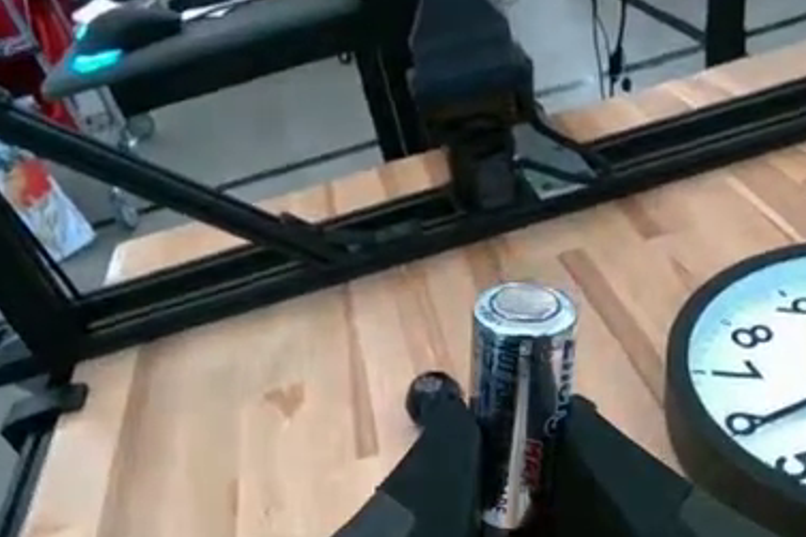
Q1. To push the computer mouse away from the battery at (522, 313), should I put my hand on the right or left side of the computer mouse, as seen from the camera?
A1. Right

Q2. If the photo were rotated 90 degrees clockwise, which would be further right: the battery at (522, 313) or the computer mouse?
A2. The computer mouse

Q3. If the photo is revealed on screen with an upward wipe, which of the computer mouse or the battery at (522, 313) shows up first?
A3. The battery

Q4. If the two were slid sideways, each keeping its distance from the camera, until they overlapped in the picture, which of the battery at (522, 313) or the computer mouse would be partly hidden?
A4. The computer mouse

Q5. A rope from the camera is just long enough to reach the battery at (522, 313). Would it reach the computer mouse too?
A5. No

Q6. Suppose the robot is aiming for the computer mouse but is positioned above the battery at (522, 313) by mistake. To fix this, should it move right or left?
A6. Left

